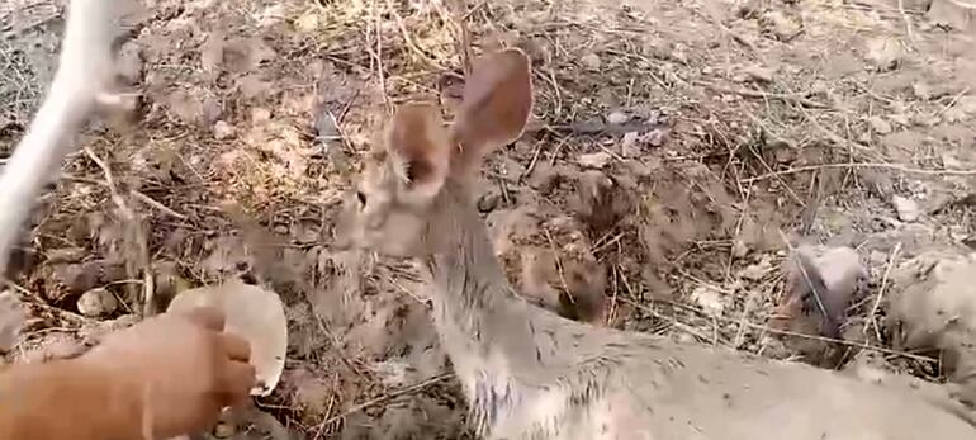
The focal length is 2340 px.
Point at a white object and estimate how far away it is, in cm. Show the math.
Pixel: (247, 323)
Endpoints: (211, 287), (284, 367)
Apparent span = sqrt((284 - 211)^2 + (367 - 287)^2) = 108 px
True span: about 9.5 cm
Depth = focal length * true span / apparent span = 2340 * 9.5 / 108 = 205.8 cm
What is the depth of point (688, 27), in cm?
223.4
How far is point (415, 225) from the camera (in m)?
1.938
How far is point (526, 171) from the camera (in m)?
2.146
